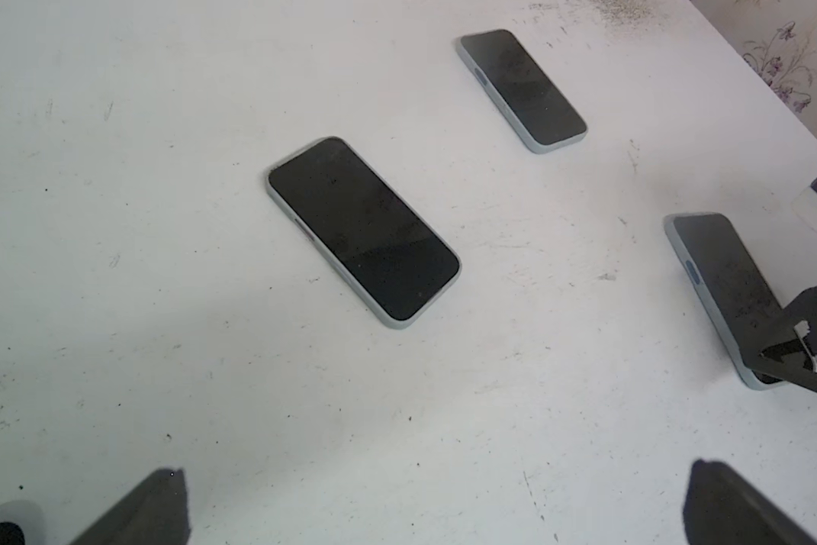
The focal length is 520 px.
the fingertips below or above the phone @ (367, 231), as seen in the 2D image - below
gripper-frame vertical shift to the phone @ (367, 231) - down by 4 inches
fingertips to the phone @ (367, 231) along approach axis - 10 inches
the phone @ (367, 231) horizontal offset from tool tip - left by 2 inches
